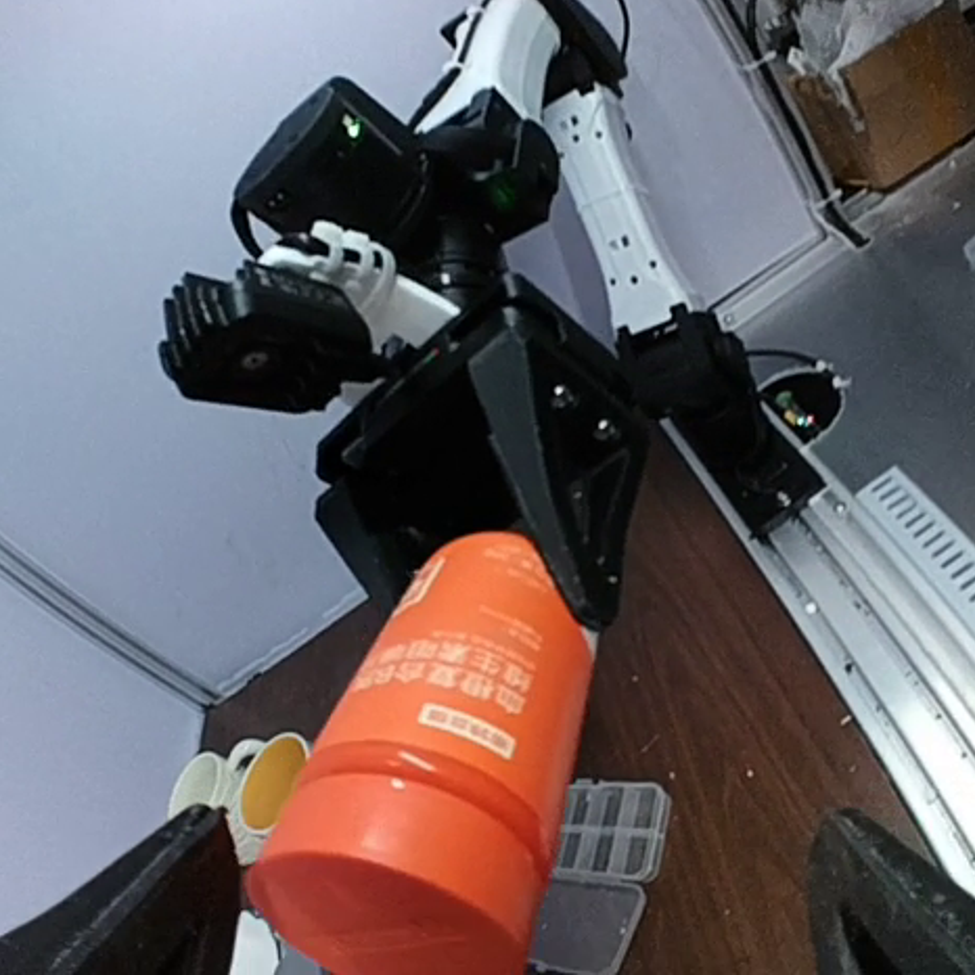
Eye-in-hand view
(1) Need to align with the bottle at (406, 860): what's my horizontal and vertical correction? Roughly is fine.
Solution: 17 mm to the left, 2 mm down
